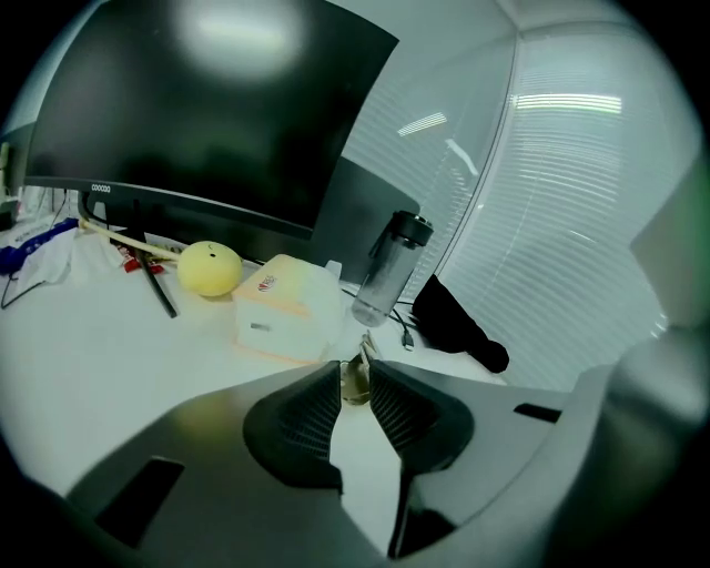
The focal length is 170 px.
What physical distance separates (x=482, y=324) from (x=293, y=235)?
0.52 meters

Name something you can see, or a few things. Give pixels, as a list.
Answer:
- monitor [200,110]

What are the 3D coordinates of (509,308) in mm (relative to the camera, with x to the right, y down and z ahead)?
(410, 71, 348)

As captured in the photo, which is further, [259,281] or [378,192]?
[378,192]

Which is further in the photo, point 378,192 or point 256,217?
point 378,192

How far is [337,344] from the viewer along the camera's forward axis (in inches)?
8.68

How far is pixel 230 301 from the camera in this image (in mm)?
196

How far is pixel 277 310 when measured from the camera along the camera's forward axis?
13.6 cm

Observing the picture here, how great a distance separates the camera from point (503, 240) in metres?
0.39

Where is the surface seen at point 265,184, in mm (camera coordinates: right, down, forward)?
(-102, -112, 162)

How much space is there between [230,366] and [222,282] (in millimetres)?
104

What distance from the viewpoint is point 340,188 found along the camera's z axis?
11.15 inches

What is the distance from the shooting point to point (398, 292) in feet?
0.91

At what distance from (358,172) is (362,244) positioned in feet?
0.48

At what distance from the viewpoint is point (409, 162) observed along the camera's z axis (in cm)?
35.7

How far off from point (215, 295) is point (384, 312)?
256 mm

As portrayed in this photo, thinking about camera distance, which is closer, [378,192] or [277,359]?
[277,359]

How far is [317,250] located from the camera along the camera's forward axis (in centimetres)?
32.9
